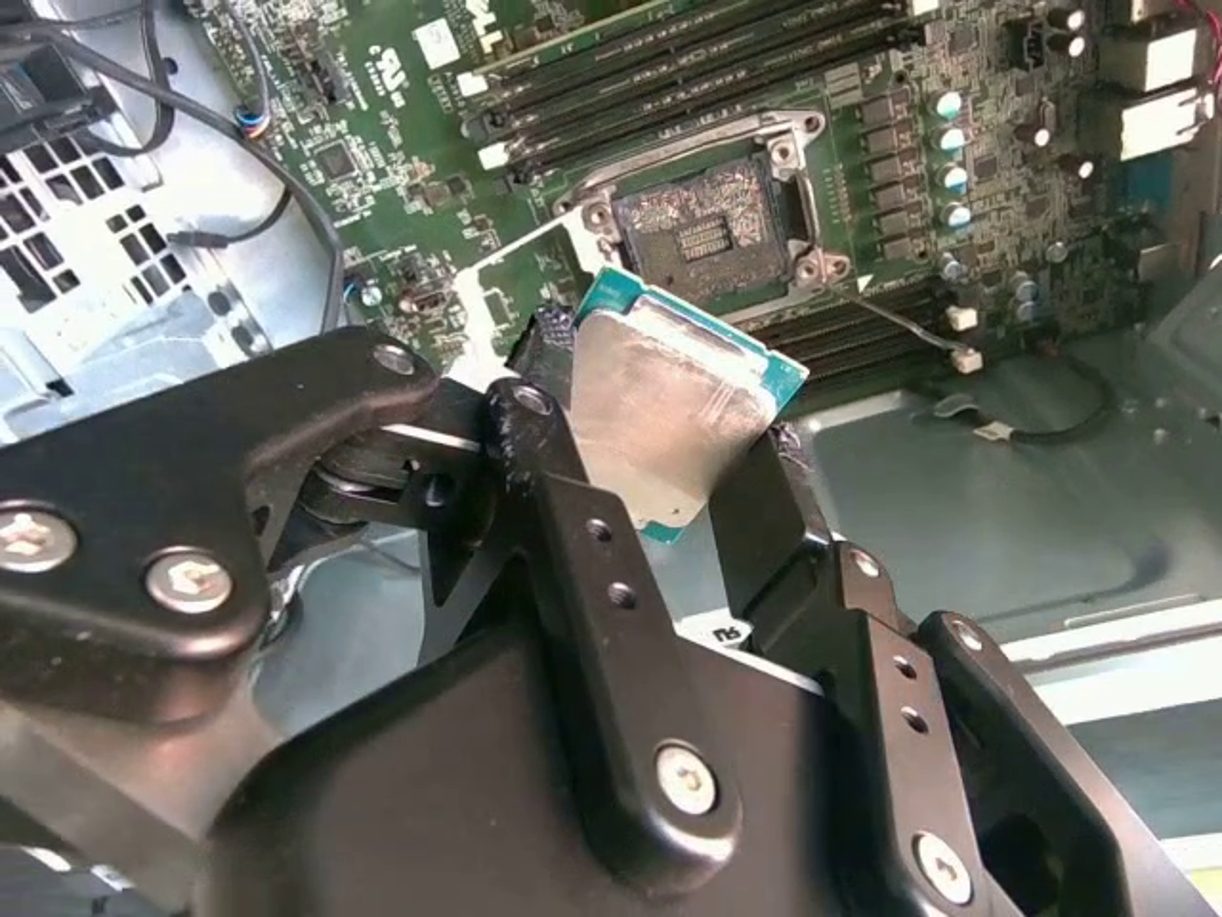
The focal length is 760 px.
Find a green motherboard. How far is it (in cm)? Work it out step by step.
Location: (760, 153)
Opposite edges: (319, 194), (1116, 194)
Size in the image = 1116 - 319 = 797 px
Physical size ≈ 29.9 cm
Depth = focal length × physical size / size in the image = 760 × 29.9 / 797 = 28.5 cm
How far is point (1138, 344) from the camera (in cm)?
26.7
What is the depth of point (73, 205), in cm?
26.4
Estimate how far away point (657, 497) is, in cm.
15.9
